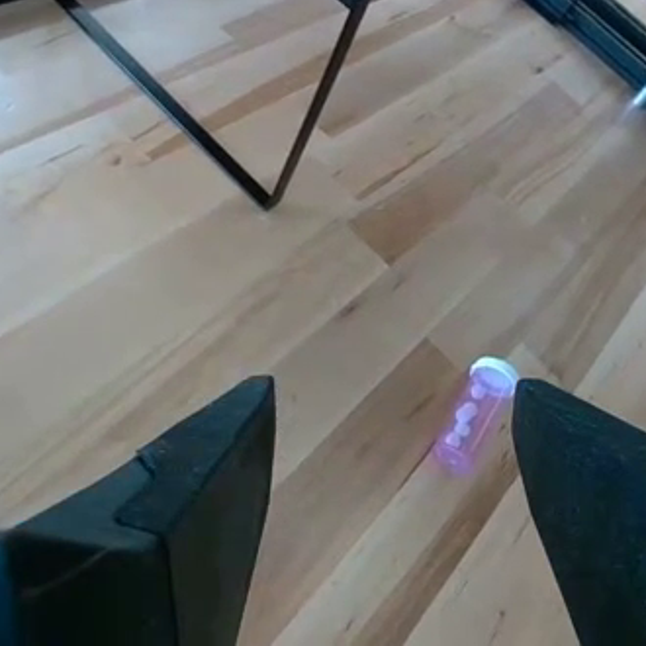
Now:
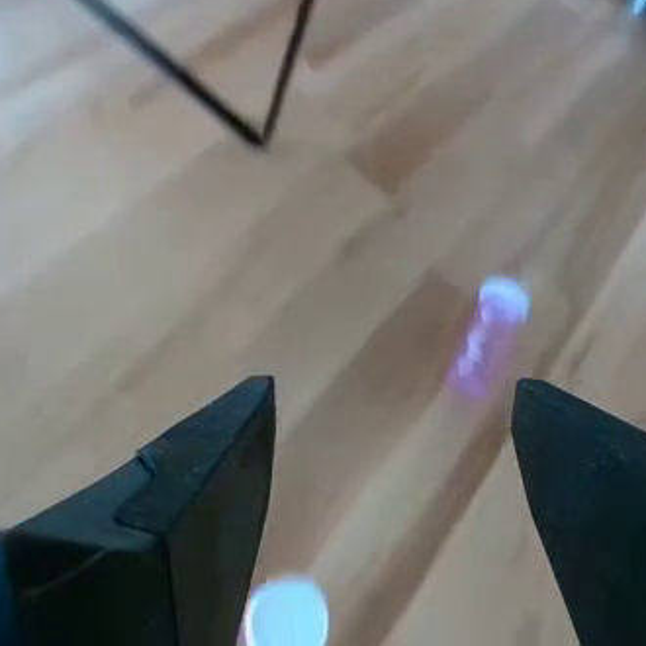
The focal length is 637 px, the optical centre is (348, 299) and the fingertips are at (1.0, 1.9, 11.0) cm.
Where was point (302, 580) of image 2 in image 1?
out of view
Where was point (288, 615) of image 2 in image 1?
out of view
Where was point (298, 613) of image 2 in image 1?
out of view
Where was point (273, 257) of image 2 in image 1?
[272, 316]
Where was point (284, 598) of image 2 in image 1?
out of view
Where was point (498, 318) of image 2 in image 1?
[487, 392]
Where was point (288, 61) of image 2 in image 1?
[306, 128]
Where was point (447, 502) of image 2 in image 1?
[427, 572]
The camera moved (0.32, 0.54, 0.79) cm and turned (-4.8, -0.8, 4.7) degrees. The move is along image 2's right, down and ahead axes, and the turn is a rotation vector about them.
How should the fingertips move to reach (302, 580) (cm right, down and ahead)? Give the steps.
Same point in image 1: out of view, so can't triangulate
Estimated depth ≈ 26.2 cm
Right of the camera = (x - centre x) · depth / focal length = (302 - 348) · 26.2 / 637 = -1.9 cm
Down from the camera = (y - centre y) · depth / focal length = (580 - 299) · 26.2 / 637 = 11.6 cm
Offset = (right, down, depth) - fingertips = (-1.9, 11.6, 26.2) - (1.0, 1.9, 11.0) = (-2.9, 9.7, 15.2) cm
If I closed now, would that point be between the fingertips? no
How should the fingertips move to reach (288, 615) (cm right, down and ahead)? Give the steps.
Same point in image 1: out of view, so can't triangulate
Estimated depth ≈ 19.9 cm
Right of the camera = (x - centre x) · depth / focal length = (288 - 348) · 19.9 / 637 = -1.9 cm
Down from the camera = (y - centre y) · depth / focal length = (615 - 299) · 19.9 / 637 = 9.9 cm
Offset = (right, down, depth) - fingertips = (-1.9, 9.9, 19.9) - (1.0, 1.9, 11.0) = (-2.9, 8.0, 8.9) cm
If I closed now, would that point be between the fingertips? no
